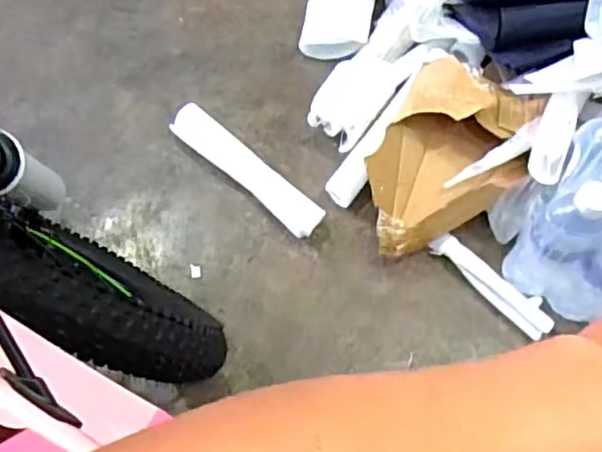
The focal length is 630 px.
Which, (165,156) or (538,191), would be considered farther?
(165,156)

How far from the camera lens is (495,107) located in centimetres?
85.2

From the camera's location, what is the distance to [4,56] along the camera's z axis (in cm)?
99.6

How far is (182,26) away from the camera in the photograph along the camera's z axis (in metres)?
1.038

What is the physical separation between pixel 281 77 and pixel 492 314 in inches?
18.47

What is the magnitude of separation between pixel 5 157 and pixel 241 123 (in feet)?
1.843

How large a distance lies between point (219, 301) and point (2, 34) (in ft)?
1.972

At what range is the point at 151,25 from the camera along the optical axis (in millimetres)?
1037

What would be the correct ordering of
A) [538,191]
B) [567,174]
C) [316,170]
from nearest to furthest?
1. [567,174]
2. [538,191]
3. [316,170]

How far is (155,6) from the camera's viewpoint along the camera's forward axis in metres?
1.062

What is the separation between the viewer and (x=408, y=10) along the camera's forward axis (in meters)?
0.948

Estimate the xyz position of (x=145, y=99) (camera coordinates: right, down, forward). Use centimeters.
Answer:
(-23.7, -19.3, 95.7)

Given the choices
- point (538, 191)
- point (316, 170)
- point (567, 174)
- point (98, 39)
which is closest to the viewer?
point (567, 174)

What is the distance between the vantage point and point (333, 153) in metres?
0.922

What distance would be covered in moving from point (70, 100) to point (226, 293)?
406 mm

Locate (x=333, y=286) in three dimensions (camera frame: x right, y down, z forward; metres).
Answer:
(0.041, 0.079, 0.826)

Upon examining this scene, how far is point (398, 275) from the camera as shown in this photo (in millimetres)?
837

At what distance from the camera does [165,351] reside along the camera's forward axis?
0.460 meters

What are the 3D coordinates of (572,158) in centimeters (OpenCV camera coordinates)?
(31.0, -7.7, 74.0)

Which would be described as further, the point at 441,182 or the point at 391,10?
the point at 391,10

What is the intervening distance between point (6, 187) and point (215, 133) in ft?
1.696

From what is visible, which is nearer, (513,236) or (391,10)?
(513,236)

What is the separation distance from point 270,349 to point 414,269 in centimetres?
21.9
